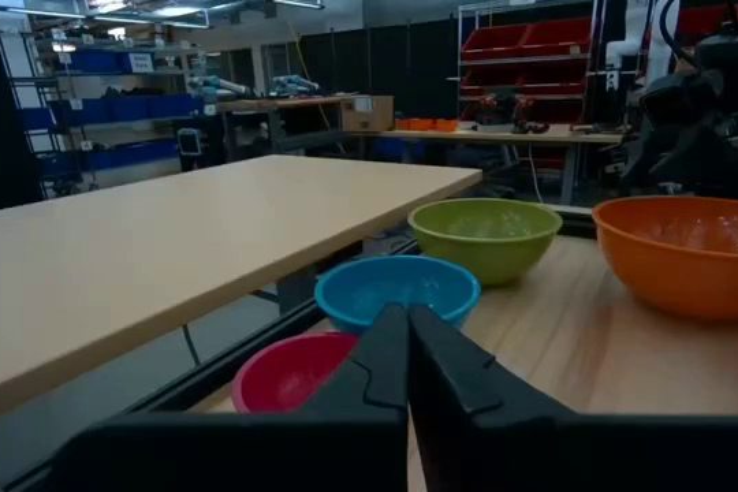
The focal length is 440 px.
<question>Measured only along the gripper's pointing direction, how far away from the fingertips is the blue bowl at <371, 282> (mm)? Leave out the unit.</question>
<answer>335</answer>
<question>Measured only along the gripper's pointing direction, how far away from the fingertips is the orange bowl at <708, 254> (mm)? Leave out the unit.</question>
<answer>269</answer>
<question>Measured only along the gripper's pointing direction, how far away from the fingertips is the green bowl at <472, 243> (mm)? Leave out the unit.</question>
<answer>367</answer>
<question>Is the orange bowl at <708, 254> leftward or rightward of the gripper?</question>
<answer>right</answer>
<question>how far left or right do the fingers have to go to be in line with the green bowl at <472, 243>
Give it in mm.</question>
<answer>right by 94</answer>
<question>Which way is the blue bowl at <371, 282> from the gripper, left or right?</question>
<answer>left</answer>
